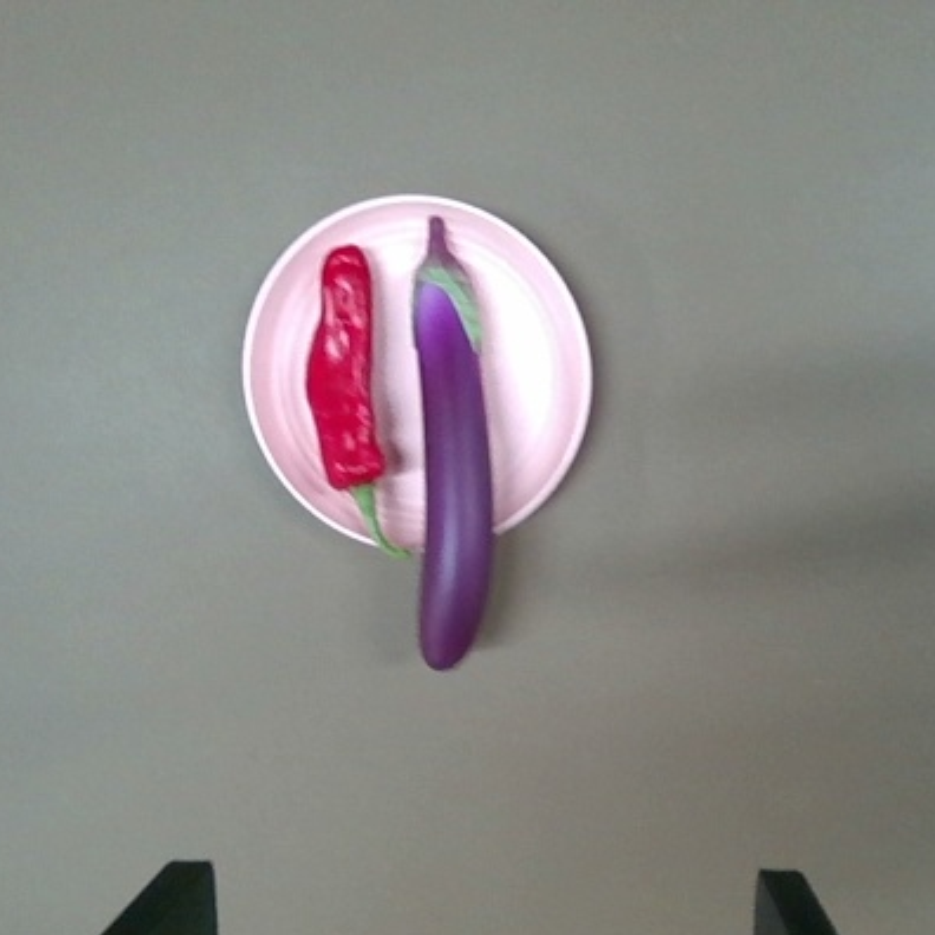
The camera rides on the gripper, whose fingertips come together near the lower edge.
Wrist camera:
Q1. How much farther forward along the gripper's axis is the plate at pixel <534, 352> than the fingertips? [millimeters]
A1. Roughly 381 millimeters.

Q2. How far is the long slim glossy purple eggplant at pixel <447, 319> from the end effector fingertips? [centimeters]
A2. Roughly 39.1 centimeters.

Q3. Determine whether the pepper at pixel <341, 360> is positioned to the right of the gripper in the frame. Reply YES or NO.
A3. NO.

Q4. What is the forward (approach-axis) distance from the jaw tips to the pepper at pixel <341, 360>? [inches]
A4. Roughly 14.2 inches.

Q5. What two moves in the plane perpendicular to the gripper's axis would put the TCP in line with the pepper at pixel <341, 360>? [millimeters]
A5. 105 millimeters left, 152 millimeters up.

